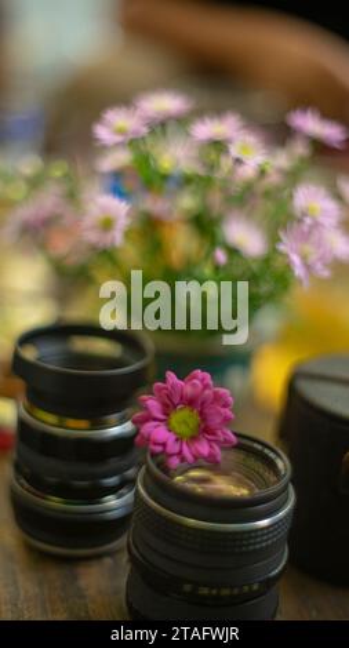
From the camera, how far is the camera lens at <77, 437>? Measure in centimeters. 59.8 cm
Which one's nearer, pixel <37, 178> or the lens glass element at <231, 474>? The lens glass element at <231, 474>
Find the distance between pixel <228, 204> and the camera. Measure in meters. 0.697 m
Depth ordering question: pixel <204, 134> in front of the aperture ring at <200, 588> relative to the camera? No
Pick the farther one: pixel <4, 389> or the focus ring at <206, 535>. Pixel <4, 389>
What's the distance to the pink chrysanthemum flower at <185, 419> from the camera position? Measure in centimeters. 54.5 cm
